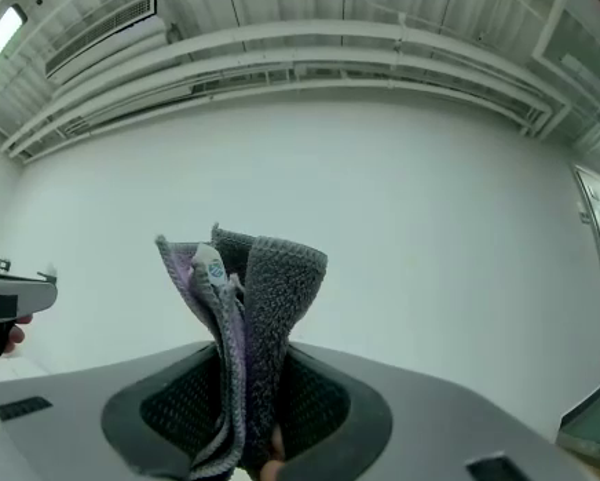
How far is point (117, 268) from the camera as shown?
90.0cm

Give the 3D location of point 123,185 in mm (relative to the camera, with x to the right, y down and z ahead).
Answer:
(-1229, -403, 1102)

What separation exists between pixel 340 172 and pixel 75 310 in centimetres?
183.3

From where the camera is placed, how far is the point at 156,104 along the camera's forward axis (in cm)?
126.1

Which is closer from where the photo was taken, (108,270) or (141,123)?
(108,270)

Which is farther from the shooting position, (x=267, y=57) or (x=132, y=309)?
(x=267, y=57)

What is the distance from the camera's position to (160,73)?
97.1 centimetres

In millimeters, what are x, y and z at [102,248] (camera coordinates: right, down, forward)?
(-1229, 56, 937)

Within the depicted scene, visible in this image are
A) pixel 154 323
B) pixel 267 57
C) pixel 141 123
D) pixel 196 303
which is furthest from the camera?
pixel 141 123

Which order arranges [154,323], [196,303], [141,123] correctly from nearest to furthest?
1. [196,303]
2. [154,323]
3. [141,123]

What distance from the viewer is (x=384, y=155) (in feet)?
3.838

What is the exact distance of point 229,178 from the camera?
3.635 ft

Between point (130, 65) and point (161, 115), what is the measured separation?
0.517 meters

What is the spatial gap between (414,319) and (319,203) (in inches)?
27.30

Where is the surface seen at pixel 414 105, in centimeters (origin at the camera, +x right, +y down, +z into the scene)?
(89.7, -98.1, 135.0)

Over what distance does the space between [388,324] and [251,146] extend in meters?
1.200

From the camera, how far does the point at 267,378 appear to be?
8.4 centimetres

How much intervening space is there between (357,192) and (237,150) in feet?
2.447

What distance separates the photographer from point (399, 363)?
0.798m

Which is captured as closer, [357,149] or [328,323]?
[328,323]

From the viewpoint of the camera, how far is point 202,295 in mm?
84

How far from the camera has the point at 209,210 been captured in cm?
103.6

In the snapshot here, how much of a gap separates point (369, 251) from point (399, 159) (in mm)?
616
